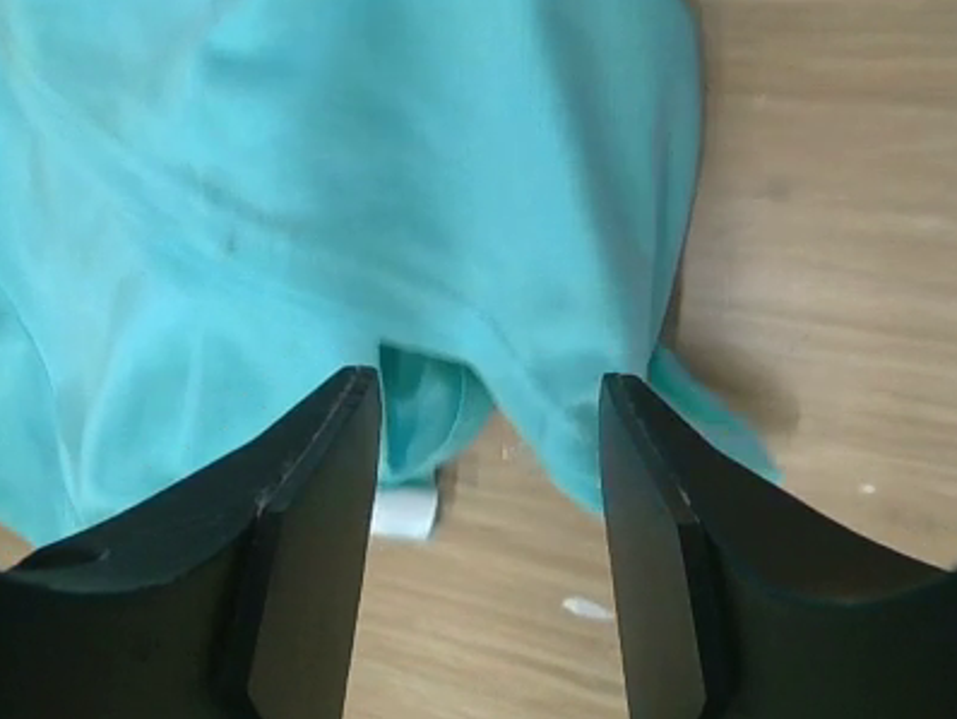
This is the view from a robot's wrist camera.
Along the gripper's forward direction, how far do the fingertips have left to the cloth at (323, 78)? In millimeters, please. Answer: Approximately 106 mm.
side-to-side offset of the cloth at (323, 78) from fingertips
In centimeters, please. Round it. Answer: Left: 4 cm.
